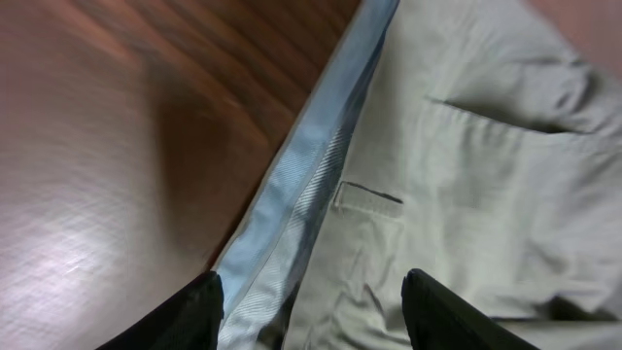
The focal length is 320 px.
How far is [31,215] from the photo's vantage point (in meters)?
0.114

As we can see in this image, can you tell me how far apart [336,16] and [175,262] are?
0.134m

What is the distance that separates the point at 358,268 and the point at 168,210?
0.339 ft

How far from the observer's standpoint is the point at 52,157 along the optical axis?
0.114 meters

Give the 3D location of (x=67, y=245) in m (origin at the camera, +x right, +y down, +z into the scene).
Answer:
(-0.095, 0.027, 0.120)

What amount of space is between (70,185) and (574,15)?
0.311 metres

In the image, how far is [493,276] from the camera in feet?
0.746

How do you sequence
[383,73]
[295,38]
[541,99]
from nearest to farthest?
[295,38]
[383,73]
[541,99]

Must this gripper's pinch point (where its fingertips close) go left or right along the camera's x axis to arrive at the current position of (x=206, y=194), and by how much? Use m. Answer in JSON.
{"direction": "left", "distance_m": 0.046}

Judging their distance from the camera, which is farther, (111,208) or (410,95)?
(410,95)

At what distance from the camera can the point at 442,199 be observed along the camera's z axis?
0.637 feet

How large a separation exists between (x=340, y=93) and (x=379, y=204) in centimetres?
6.4

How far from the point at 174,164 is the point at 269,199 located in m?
0.044

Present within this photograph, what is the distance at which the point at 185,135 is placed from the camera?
0.130 m

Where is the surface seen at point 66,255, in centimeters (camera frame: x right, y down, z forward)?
(-9.5, 3.1, 12.0)

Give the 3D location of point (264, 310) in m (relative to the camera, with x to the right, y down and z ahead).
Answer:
(-0.024, 0.067, 0.157)

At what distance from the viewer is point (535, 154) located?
0.735ft

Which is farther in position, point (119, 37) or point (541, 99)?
point (541, 99)

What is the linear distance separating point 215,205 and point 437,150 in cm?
12.9

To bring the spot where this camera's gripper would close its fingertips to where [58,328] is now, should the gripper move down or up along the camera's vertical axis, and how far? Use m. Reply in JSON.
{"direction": "down", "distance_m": 0.027}

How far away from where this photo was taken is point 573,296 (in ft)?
0.888

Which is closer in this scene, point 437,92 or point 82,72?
point 82,72

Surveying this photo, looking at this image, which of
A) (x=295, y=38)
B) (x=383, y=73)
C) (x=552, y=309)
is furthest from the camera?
(x=552, y=309)

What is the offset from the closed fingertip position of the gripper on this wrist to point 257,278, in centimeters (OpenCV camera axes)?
(-2.6, 1.6, 5.7)

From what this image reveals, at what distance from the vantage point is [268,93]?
141mm

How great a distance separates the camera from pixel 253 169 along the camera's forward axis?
0.144 metres

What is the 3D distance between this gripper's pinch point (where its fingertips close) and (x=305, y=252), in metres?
0.068
